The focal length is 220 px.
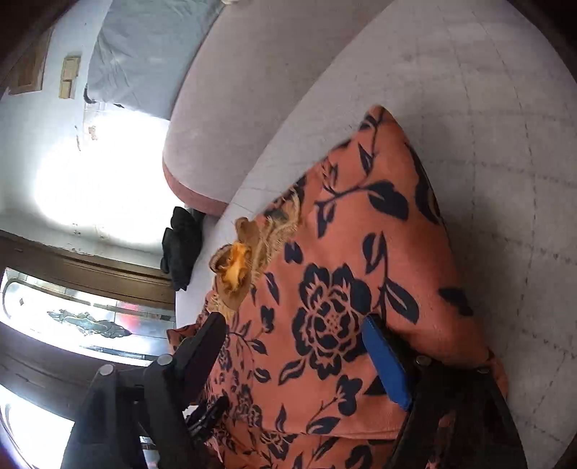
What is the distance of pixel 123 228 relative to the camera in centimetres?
95.5

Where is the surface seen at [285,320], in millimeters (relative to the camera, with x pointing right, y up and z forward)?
(-5, -53, 171)

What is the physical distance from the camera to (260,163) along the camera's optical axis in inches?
13.64

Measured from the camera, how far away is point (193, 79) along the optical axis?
0.965 ft

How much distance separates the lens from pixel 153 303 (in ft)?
3.63

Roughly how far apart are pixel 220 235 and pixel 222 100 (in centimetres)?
27.9

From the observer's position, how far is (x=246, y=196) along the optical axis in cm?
36.2

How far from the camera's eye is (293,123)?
10.78 inches

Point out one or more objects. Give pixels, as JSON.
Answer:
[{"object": "grey pillow", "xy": [144, 61]}]

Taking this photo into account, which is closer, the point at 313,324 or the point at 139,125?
the point at 313,324

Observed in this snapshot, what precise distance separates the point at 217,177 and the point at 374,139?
1.326ft

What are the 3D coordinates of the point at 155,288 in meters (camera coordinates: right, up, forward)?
(-0.817, -0.208, 1.153)

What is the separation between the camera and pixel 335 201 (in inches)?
5.13

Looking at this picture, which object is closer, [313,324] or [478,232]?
[478,232]

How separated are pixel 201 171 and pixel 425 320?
47.2 centimetres

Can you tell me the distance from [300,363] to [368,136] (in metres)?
0.15

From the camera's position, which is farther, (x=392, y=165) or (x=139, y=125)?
(x=139, y=125)

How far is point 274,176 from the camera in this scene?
27.2 centimetres
